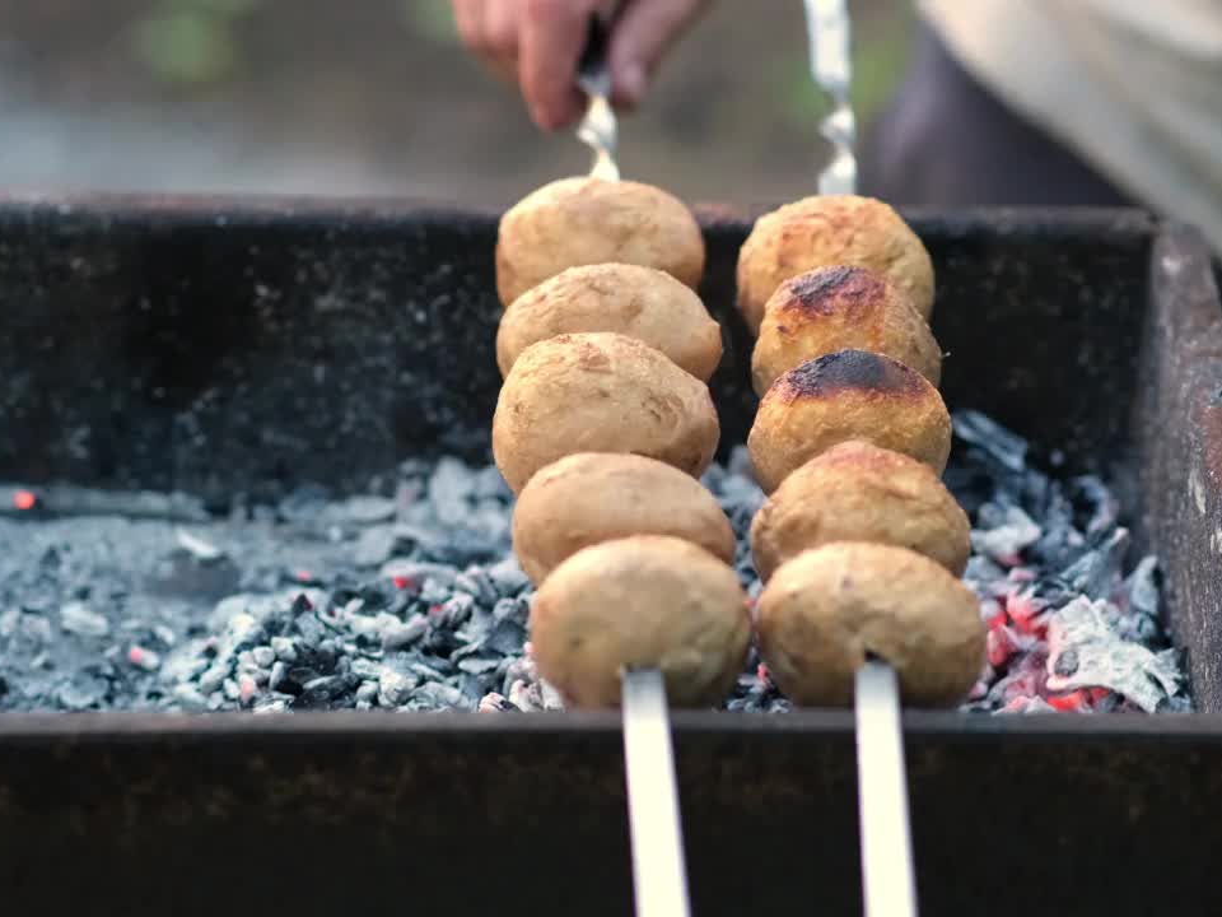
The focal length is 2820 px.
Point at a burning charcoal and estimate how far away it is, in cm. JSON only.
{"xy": [1106, 657], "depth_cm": 85.3}
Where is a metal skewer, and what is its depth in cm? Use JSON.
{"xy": [637, 683], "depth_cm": 71.6}
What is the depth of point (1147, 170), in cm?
120.5
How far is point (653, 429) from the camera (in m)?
0.81
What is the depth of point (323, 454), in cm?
100.1
